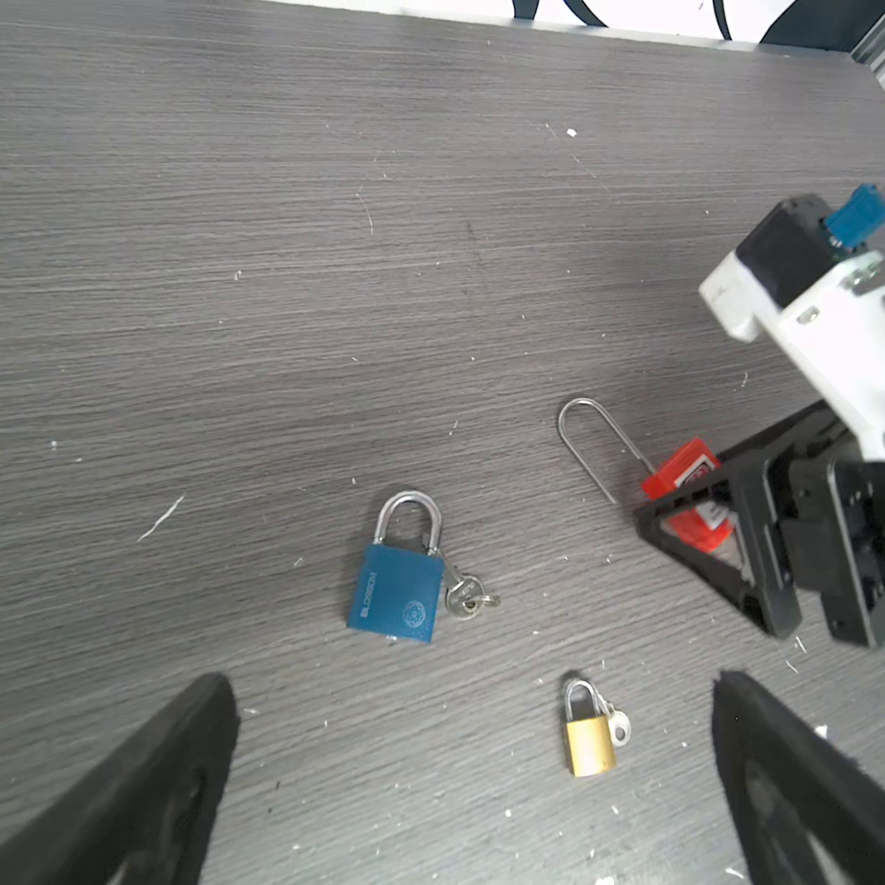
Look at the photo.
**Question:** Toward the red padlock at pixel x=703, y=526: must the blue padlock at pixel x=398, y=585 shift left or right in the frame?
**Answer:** Right.

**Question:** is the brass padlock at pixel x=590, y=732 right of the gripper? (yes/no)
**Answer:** Yes.

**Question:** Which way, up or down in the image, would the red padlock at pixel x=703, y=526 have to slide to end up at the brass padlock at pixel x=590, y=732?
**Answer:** Down.

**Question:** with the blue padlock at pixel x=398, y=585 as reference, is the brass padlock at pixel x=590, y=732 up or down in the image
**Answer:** Down.

